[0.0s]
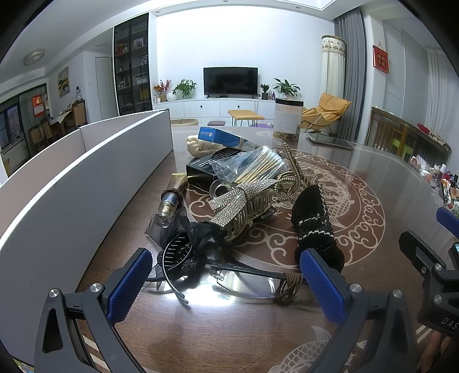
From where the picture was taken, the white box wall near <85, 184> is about 12.1 centimetres away.
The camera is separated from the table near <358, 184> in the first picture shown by 23.3 centimetres.
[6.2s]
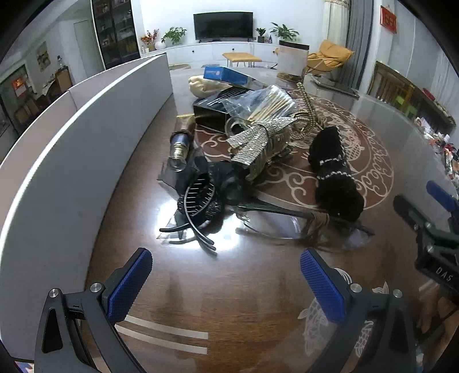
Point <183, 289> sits 10.7 centimetres from the camera.
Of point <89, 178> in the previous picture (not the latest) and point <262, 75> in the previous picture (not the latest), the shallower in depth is point <89, 178> in the previous picture (not the latest).
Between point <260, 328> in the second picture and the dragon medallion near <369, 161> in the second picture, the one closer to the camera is point <260, 328> in the second picture.
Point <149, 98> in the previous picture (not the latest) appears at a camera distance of 234.6 centimetres.
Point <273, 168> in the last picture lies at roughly 15.7 centimetres from the camera.
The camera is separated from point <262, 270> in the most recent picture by 11.0 centimetres.
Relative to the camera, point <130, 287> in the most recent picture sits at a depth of 6.8 centimetres.
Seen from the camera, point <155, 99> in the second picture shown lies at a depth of 22.3 centimetres.
